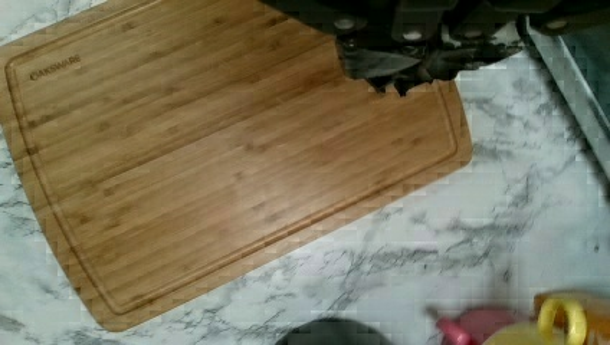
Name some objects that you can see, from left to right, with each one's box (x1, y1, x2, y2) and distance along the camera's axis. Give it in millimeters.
1. wooden cutting board: [0, 0, 472, 331], 428 mm
2. pink cup: [436, 308, 527, 345], 416 mm

